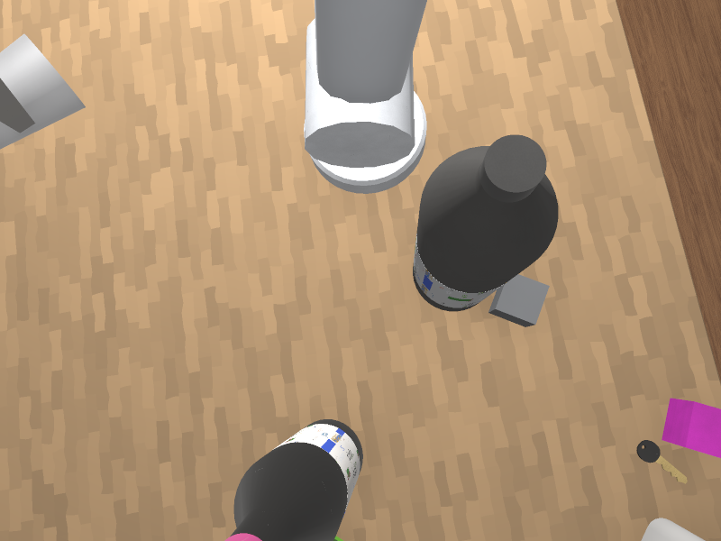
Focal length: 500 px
Q: how far is it the cube near column 693, row 426 to the bottle near column 482, row 222
Use centimeters.
A: 34.9
Q: How far from the camera would you say the block near column 519, row 300 is in centimeters?
A: 49.8
Q: Would you say the bottle near column 482, row 222 sits under 50 cm away from the camera? (Y/N)
A: Y
Q: Where along the depth axis is the key near column 654, row 455, counting from the camera in centimeters?
A: 49.8
Q: What's the camera's distance to point column 99, row 50 in centimeters?
A: 63.7
Q: What's the camera depth reading for point column 502, row 240 in centimeters?
A: 28.7
Q: Depth reading at the cube near column 693, row 426 in centimeters?
A: 46.3
Q: Quick one: depth of point column 467, row 198 in centimeters?
A: 27.9
